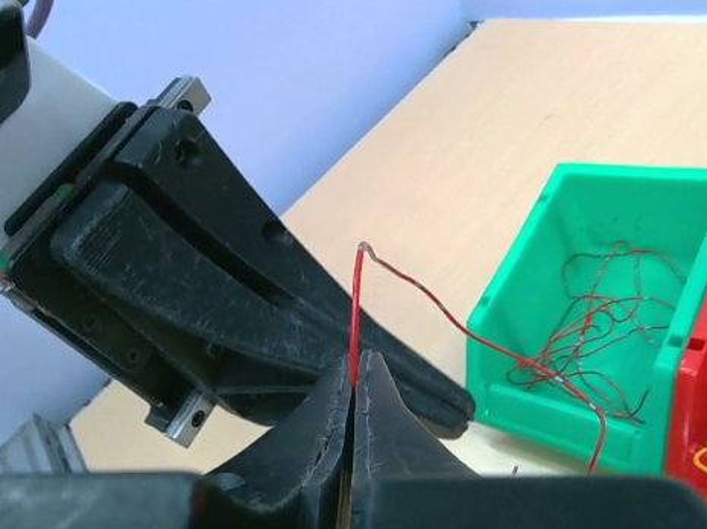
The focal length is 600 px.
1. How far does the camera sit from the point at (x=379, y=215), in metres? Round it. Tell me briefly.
Roughly 0.61 m.
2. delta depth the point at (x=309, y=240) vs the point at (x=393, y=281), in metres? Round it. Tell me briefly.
0.11 m.
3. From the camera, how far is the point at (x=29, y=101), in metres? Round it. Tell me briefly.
Roughly 0.16 m from the viewpoint.
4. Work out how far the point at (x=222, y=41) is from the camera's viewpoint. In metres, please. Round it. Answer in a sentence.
I'd estimate 0.66 m.
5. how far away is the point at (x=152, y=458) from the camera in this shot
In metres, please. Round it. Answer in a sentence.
The depth is 0.54 m.
